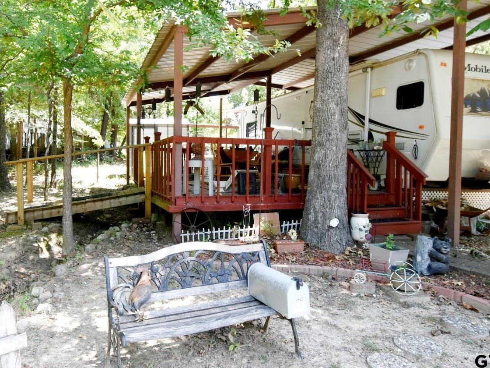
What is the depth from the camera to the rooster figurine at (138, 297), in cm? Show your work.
Edge pixels: (147, 269), (135, 320)
Actual span across the view ≈ 35.6 cm
Span in the image = √((147 − 135)² + (320 − 269)²) = 52 px
Focal length ≈ 390 px
Depth = focal length × actual span ÷ span in the image = 390 × 35.6 ÷ 52 = 267.0 cm
